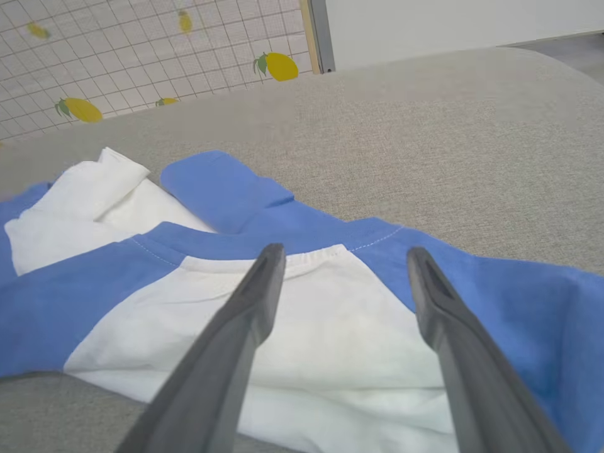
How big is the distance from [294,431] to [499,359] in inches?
4.60

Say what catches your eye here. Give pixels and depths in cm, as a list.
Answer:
- white wheeled panel [466,18]: 92.9 cm
- lemon-patterned grid wall [77,63]: 85.0 cm

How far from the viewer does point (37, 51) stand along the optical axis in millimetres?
826

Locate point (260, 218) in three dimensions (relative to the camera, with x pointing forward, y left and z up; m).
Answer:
(0.224, 0.029, 0.006)

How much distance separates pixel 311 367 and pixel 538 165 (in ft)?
0.728

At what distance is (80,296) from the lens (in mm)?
201

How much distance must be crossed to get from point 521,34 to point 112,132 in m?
1.244

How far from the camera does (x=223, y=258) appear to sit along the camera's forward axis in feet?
0.673

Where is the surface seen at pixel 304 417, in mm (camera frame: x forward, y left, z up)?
(150, -1, -92)

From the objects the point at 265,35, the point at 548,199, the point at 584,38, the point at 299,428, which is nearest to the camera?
the point at 299,428

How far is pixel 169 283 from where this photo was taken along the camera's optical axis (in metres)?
0.202

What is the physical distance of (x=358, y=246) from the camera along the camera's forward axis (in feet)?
0.652

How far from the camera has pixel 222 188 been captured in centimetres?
25.2

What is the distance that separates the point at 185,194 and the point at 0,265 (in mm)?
126

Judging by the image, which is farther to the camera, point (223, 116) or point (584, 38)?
point (584, 38)

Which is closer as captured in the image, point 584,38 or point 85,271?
point 85,271

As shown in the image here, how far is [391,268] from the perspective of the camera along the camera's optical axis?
183mm

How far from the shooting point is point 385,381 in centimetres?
14.6
